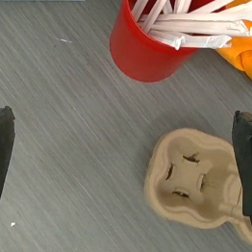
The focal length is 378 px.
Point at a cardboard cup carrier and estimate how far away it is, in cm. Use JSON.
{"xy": [190, 181], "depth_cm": 47.0}
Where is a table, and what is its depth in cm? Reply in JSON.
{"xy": [122, 116], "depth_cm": 50.1}
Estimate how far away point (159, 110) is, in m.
0.511
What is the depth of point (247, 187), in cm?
13.0
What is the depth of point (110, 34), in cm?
52.6
